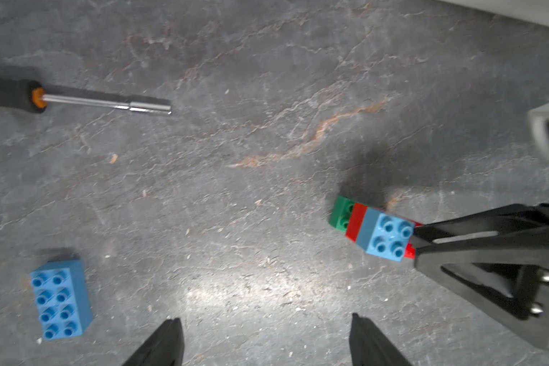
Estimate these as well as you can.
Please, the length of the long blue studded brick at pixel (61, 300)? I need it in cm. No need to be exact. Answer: approx. 7 centimeters
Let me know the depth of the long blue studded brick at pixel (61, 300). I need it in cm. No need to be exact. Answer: approx. 22 centimeters
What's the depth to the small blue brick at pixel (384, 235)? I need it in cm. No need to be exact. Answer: approx. 18 centimeters
